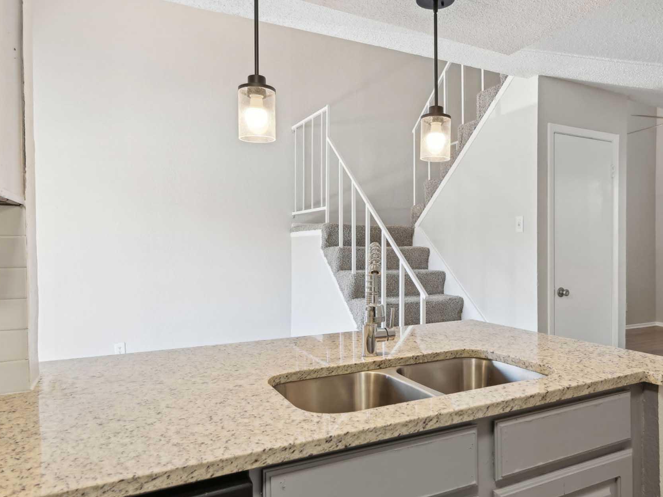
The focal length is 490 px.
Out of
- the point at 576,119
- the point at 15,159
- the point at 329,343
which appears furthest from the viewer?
the point at 576,119

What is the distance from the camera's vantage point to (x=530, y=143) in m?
3.38

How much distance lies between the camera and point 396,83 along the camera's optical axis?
533 centimetres

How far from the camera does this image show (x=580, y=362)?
1.47m

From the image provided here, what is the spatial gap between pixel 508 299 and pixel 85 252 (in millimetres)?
3385

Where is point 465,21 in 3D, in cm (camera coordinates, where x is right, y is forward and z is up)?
(53, 187, 89)

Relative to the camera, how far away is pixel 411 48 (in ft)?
9.38

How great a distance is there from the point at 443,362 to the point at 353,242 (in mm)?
1939

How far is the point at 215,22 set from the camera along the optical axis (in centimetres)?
460

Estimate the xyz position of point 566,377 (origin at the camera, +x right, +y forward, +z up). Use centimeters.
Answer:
(66, 131, -36)

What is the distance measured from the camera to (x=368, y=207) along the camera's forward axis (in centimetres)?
338

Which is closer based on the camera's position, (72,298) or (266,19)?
(266,19)

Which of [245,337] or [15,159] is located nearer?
[15,159]

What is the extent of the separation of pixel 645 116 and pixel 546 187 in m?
1.64

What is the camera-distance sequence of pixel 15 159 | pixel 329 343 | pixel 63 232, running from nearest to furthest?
pixel 15 159
pixel 329 343
pixel 63 232

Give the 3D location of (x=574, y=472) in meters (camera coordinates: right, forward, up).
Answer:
(0.65, 1.26, -0.60)

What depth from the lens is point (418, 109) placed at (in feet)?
17.9

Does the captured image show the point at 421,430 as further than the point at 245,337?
No

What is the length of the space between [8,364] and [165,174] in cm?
332

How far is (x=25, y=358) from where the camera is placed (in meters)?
1.35

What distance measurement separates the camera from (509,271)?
358 cm

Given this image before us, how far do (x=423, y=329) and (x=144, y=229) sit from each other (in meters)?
3.09

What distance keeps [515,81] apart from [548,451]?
3.01 metres
